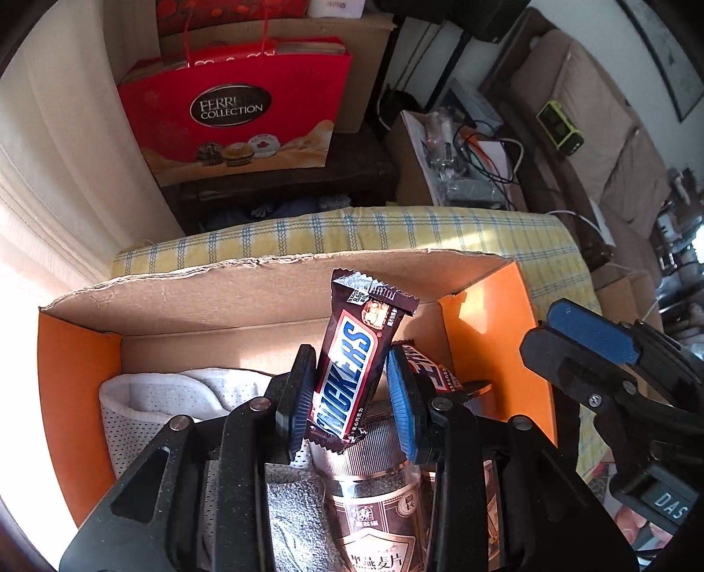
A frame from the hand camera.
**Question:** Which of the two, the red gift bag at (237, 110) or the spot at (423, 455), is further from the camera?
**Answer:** The red gift bag at (237, 110).

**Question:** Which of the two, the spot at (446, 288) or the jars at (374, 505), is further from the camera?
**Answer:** The spot at (446, 288).

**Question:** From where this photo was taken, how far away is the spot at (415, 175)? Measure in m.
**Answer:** Roughly 0.489 meters.

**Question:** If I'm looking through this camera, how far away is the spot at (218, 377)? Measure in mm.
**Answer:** Roughly 163 millimeters.

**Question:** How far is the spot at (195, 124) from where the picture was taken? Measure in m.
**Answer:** Roughly 0.295 meters.

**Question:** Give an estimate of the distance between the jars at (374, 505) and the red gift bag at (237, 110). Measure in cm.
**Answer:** Roughly 44.5 centimeters.

